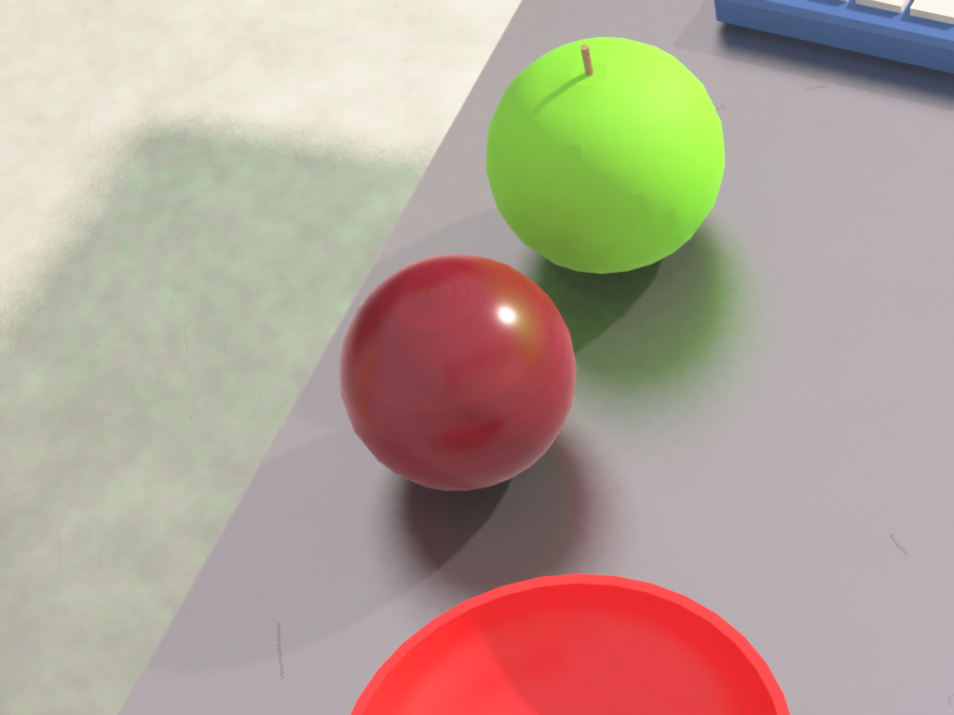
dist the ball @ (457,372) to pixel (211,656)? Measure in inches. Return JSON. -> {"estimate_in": 4.2}
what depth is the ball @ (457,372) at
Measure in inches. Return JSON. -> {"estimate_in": 23.0}
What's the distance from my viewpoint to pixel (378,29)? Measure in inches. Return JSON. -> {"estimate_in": 72.7}
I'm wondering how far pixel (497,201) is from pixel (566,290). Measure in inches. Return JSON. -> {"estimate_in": 1.5}
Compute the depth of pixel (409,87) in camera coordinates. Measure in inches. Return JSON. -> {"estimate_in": 70.5}
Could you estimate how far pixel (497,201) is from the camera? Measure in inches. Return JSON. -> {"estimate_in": 26.0}
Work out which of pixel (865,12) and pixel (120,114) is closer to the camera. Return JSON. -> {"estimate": "pixel (865,12)"}
